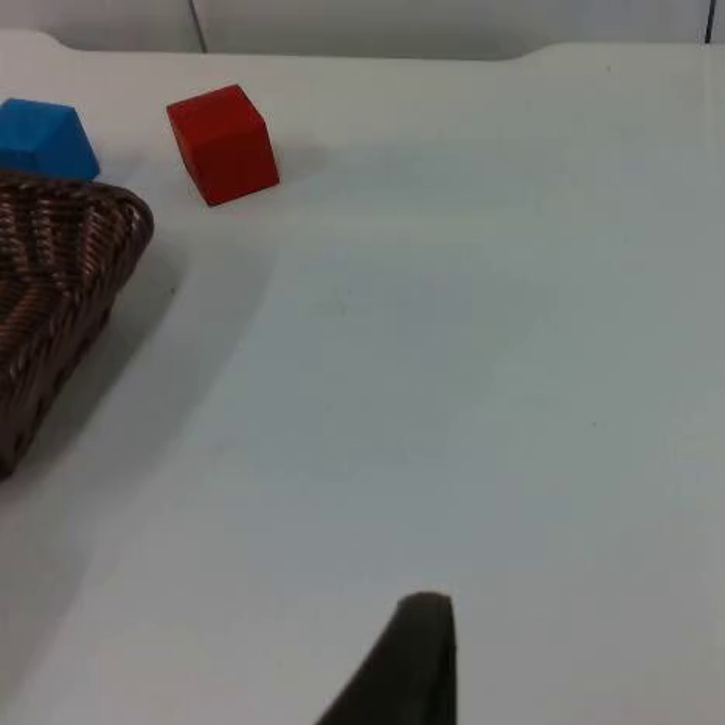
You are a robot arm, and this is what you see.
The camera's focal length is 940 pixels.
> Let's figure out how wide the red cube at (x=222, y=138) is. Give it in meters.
My estimate is 0.056 m.
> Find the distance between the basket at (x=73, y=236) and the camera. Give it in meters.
Close to 0.532 m.
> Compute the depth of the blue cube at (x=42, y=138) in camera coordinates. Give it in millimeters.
The depth is 584 mm.
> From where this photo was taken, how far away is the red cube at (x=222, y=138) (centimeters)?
Roughly 58.2 cm from the viewpoint.
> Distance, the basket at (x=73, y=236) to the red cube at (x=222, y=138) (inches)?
My estimate is 4.3 in.
